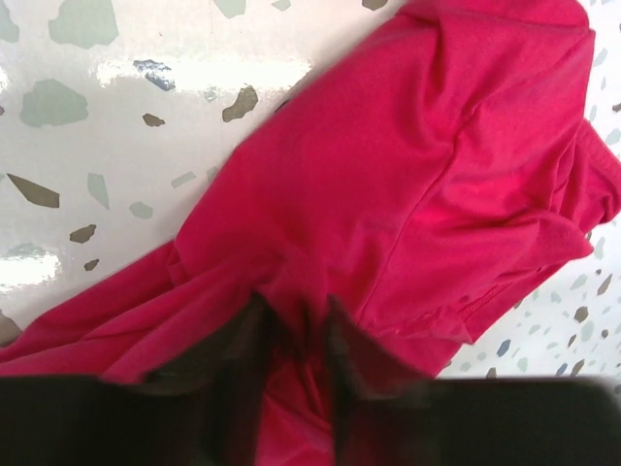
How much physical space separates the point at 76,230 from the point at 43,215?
12 mm

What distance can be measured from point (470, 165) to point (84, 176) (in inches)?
6.84

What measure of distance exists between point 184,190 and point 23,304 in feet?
0.258

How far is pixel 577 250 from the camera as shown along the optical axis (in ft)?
0.764

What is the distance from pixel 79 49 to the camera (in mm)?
135

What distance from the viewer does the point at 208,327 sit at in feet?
0.476

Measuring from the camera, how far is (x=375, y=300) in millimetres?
193

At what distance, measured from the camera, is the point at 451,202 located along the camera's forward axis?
7.82 inches

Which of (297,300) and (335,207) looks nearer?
(297,300)

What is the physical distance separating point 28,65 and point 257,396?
137 millimetres

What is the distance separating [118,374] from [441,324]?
16.7 centimetres

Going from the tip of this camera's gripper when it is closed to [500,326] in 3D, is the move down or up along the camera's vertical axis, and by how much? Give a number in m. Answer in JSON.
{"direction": "down", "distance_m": 0.045}

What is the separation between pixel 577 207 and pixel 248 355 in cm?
23.7

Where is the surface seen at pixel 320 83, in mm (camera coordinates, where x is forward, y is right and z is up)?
(161, 2, 65)

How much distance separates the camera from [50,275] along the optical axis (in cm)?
15.3

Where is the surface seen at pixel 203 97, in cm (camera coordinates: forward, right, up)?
(15.7, -4.7, 5.8)

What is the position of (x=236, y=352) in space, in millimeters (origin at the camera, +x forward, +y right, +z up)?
(86, -18, -27)

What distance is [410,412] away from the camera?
3.5 centimetres

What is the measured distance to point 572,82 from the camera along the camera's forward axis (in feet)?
0.627

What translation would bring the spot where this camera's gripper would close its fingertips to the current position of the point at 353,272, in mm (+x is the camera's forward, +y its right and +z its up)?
(33, 26, 7)

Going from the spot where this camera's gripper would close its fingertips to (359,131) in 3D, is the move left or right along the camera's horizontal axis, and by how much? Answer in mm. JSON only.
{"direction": "right", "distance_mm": 26}

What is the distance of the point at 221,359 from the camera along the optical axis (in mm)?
82

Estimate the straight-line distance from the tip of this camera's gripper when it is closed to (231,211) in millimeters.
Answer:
45

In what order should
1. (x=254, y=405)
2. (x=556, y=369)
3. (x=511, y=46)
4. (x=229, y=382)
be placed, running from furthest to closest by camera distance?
(x=556, y=369) → (x=511, y=46) → (x=254, y=405) → (x=229, y=382)

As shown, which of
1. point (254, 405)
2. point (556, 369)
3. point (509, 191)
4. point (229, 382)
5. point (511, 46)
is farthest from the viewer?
point (556, 369)

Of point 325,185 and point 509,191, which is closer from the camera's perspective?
point 325,185

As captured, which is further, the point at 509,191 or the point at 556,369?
the point at 556,369
